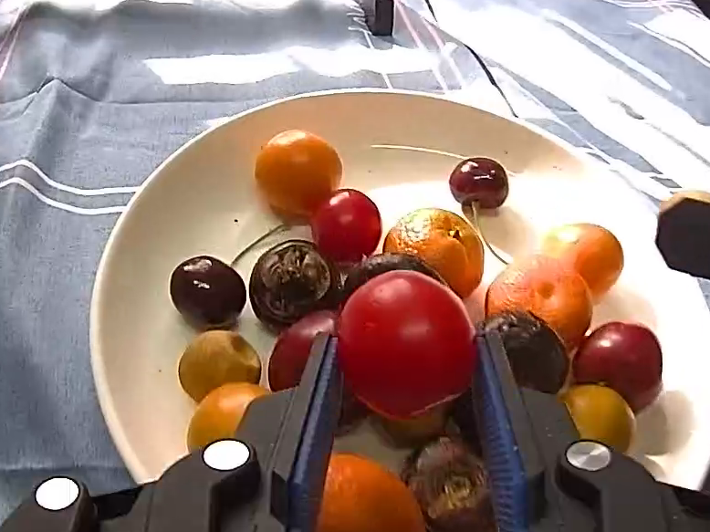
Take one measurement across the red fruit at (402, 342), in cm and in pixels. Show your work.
Physical span ≈ 2.9 cm
Endpoints: (374, 279), (432, 407)
Span in pixels = √((432 - 374)² + (407 - 279)²) = 141 px
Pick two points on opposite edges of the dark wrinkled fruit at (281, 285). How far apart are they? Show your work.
Physical span ≈ 3.5 cm
Endpoints: (249, 299), (333, 264)
Span in pixels = √((333 - 249)² + (299 - 264)²) = 91 px
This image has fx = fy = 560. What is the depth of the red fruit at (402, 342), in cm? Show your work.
Distance = focal length × physical span / span in pixels = 560 × 2.9 / 141 = 11.5 cm
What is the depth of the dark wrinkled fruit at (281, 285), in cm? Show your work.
Distance = focal length × physical span / span in pixels = 560 × 3.5 / 91 = 21.5 cm
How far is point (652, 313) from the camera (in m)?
0.241
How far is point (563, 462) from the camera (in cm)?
7.7
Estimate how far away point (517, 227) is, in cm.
28.2
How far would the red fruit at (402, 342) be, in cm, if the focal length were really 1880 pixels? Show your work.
Distance = focal length × physical span / span in pixels = 1880 × 2.9 / 141 = 38.7 cm
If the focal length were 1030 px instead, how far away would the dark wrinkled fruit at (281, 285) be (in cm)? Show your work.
Distance = focal length × physical span / span in pixels = 1030 × 3.5 / 91 = 39.6 cm
